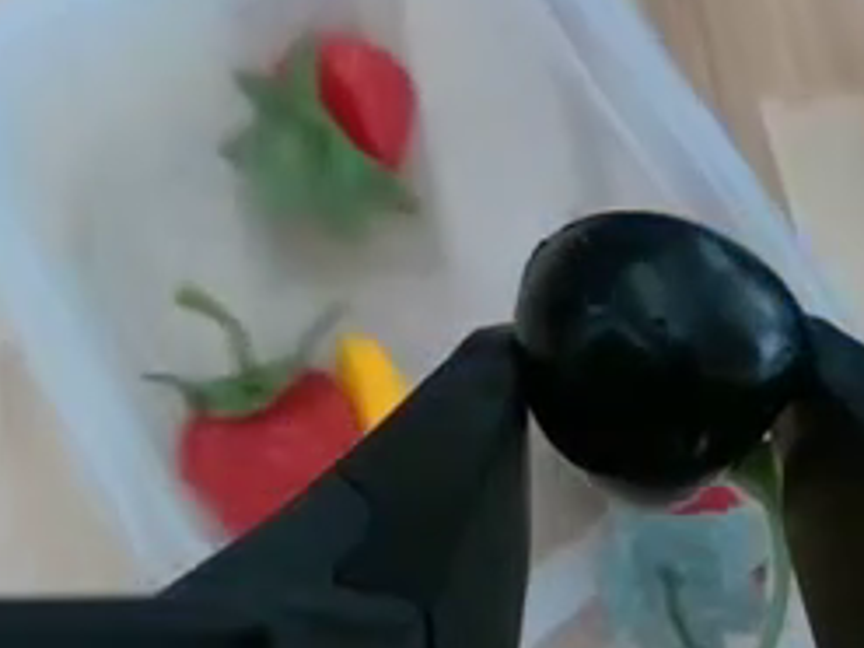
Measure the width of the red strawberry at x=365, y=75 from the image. around 0.020 m
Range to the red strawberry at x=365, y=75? around 0.251 m
